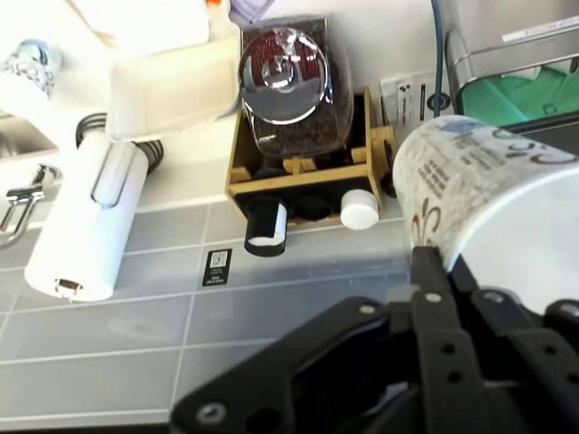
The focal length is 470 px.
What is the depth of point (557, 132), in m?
0.649
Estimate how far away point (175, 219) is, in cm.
93.8
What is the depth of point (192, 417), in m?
0.084
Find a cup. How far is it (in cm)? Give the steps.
Position in the image: (18, 86)
Edge pixels: (7, 57), (49, 98)
Span in pixels = √((49 − 7)² + (98 − 57)²) = 59 px
Actual span ≈ 8.4 cm
Depth = focal length × actual span / span in pixels = 470 × 8.4 / 59 = 66.9 cm
